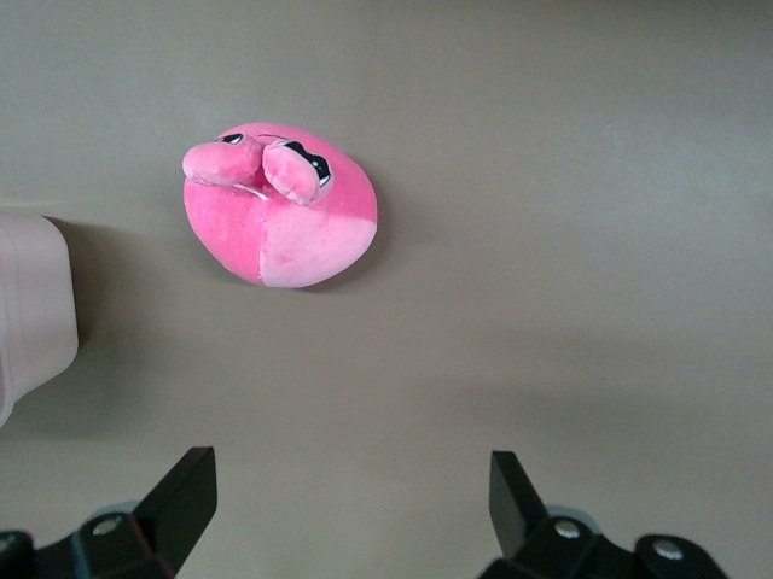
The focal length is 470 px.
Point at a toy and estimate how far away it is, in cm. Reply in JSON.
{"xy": [279, 203], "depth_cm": 40.1}
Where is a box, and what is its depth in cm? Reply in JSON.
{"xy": [38, 302], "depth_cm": 47.5}
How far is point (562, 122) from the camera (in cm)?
51.3
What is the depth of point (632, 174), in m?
0.52
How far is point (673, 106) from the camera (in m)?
0.51
